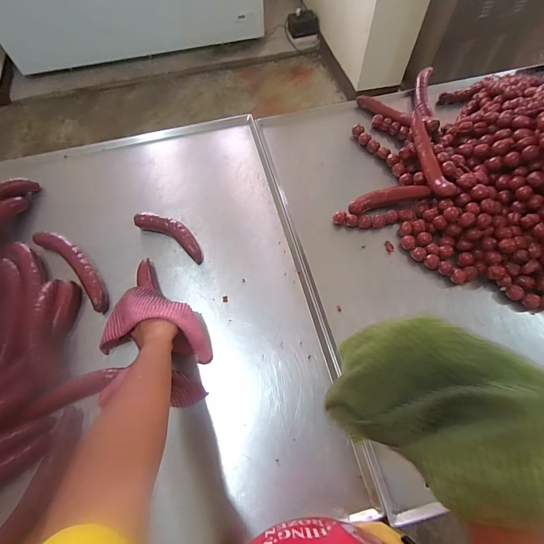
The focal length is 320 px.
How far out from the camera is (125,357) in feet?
2.273

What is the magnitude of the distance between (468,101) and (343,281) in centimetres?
78.8

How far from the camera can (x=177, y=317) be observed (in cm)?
63.1

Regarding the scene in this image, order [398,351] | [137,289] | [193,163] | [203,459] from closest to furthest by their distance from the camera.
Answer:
[398,351], [203,459], [137,289], [193,163]

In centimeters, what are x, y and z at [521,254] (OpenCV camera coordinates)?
(57.3, -4.0, 72.3)

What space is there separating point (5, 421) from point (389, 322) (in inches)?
28.89

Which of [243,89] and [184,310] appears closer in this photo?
[184,310]

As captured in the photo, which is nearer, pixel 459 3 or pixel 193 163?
pixel 193 163

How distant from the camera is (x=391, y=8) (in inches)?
71.39

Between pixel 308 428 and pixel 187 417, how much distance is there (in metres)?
0.242

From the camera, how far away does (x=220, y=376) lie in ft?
2.265

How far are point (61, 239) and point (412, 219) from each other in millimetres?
912

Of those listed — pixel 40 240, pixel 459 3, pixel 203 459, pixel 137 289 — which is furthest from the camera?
pixel 459 3

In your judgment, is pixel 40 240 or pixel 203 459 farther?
pixel 40 240

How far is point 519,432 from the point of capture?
278 mm

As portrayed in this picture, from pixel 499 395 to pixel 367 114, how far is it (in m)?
0.989

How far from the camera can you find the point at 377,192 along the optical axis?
2.714 feet

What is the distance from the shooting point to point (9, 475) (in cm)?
57.7

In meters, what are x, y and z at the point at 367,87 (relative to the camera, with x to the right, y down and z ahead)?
(0.660, -1.281, 2.190)

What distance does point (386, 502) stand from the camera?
0.568m

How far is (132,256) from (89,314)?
0.178 meters

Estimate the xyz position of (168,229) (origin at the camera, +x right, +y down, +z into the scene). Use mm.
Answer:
(-267, -111, 815)

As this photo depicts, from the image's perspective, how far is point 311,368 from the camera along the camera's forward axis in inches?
26.38
